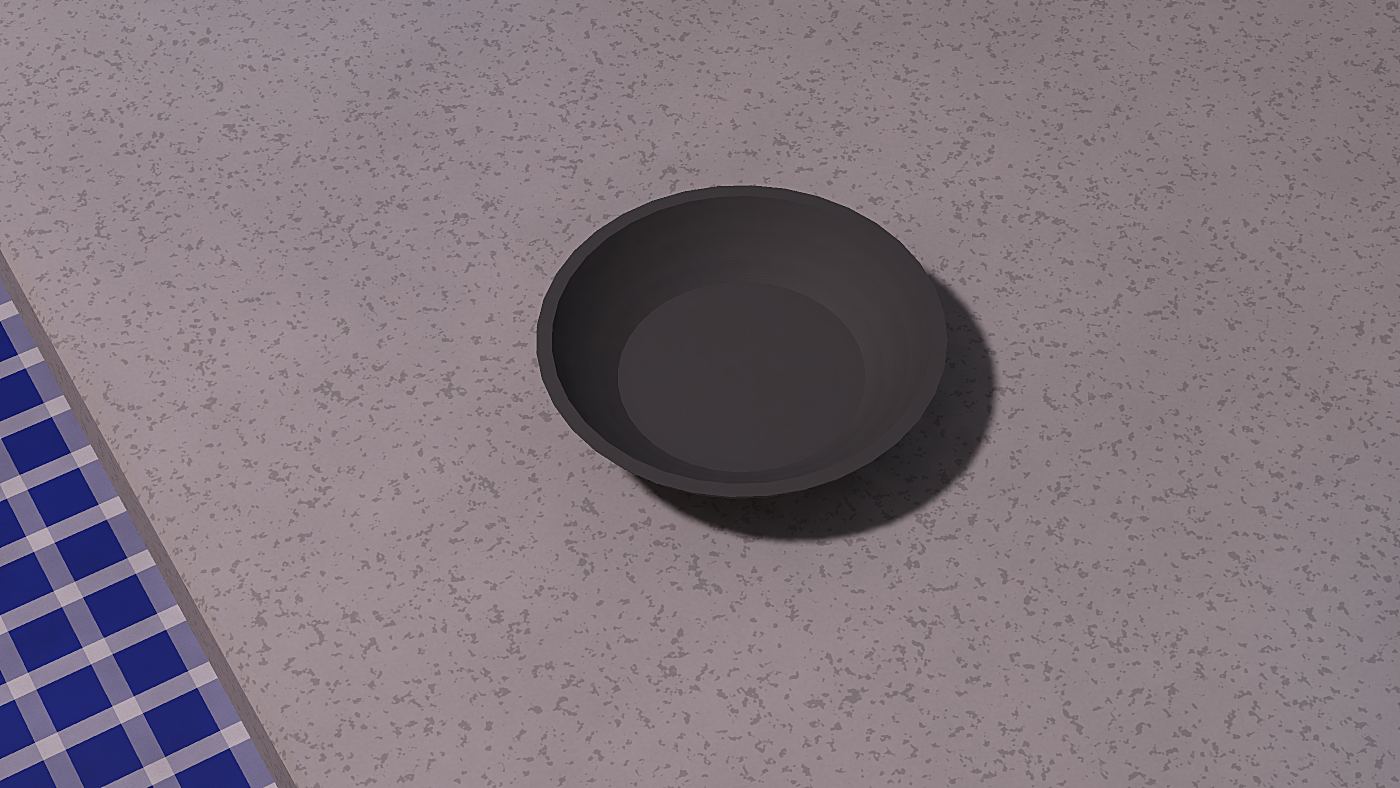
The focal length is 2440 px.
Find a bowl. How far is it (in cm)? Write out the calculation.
Location: (741, 341)
Edge pixels: (536, 349), (946, 334)
Apparent span = sqrt((946 - 536)^2 + (349 - 334)^2) = 410 px
Physical span: about 7.8 cm
Depth = focal length * physical span / apparent span = 2440 * 7.8 / 410 = 46.4 cm
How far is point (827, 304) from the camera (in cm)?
48.7
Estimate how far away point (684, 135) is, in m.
0.524
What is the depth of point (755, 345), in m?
0.481
